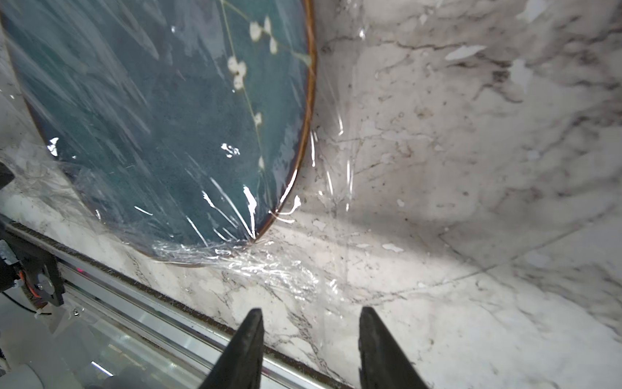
From where this photo was taken, how far away is the spot at (194, 319) in centimeters? Roughly is fine. Format: JSON
Answer:
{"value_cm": 22}
Tell me the distance from the camera to the spot at (369, 148). Give it in centimeters. Roughly is fine. Format: JSON
Answer:
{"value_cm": 12}
Depth estimate for the spot at (557, 190), please. Give it in centimeters. Roughly is fine. Format: JSON
Answer:
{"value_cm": 10}
Find the depth of the spot at (39, 44). Give it in centimeters. Roughly is fine. Format: JSON
Answer:
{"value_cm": 13}
What distance is the spot at (529, 197) from the camera at in centimeters? Roughly is fine. Format: JSON
Answer:
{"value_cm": 10}
The spot at (572, 349) is how far from the camera in centimeters? Roughly is fine. Format: JSON
Answer:
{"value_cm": 11}
I want to know how far the spot at (224, 114) is from the spot at (557, 190). Give it in centimeters. Roughly is fine. Format: JSON
Answer:
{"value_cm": 15}
